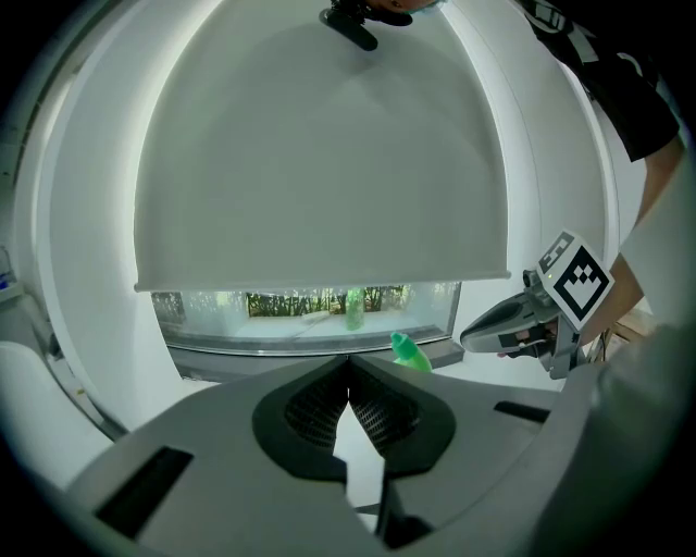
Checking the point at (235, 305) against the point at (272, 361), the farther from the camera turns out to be the point at (235, 305).
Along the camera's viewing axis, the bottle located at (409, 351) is 21.8 cm out.
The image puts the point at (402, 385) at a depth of 6.7 cm.
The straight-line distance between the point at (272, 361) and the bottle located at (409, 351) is 40.5 cm.
